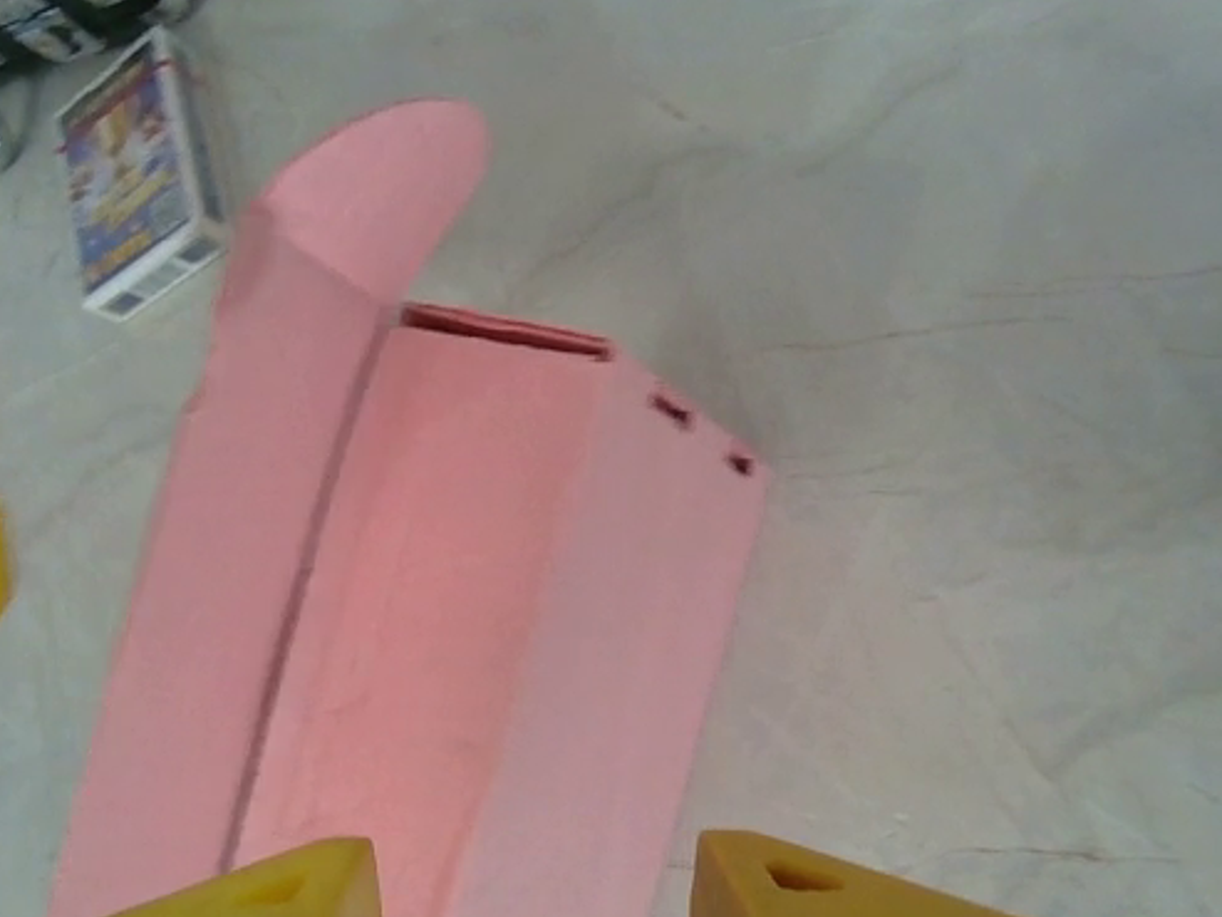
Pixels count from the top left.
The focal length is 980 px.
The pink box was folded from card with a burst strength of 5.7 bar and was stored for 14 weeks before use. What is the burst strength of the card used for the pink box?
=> The card used for the pink box has a burst strength of 5.7 bar.
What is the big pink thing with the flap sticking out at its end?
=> It looks like an open pink cardboard box with its lid and end flap folded out.
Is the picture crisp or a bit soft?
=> A bit soft and blurry
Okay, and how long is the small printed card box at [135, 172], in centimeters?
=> 9.2 cm
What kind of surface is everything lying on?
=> Everything is on a pale grey surface with marble-like veins.
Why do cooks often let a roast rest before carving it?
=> Resting lets the juices settle back through the meat, so less runs out when it is cut.
